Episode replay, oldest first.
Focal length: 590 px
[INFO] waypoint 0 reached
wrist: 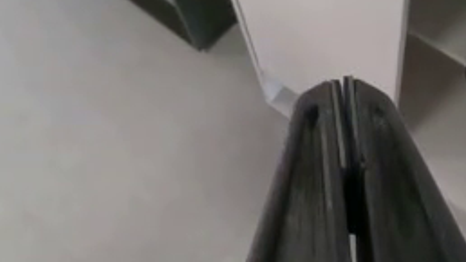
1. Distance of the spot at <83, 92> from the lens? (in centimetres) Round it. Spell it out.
One hundred twenty-seven centimetres
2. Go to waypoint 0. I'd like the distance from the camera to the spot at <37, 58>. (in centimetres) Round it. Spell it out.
One hundred thirty-three centimetres
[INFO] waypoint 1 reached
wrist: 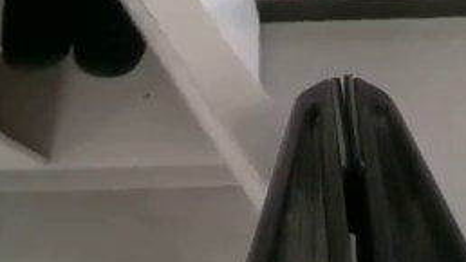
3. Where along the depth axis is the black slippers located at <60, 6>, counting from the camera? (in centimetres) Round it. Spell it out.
Sixty-six centimetres
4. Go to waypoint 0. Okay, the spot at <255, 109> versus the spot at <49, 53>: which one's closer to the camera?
The spot at <255, 109>
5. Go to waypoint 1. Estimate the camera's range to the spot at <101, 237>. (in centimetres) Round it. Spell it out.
Ninety-nine centimetres
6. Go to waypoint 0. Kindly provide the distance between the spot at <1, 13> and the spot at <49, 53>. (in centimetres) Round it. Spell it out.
Eighteen centimetres
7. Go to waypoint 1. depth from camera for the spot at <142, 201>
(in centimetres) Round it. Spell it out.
Ninety-nine centimetres
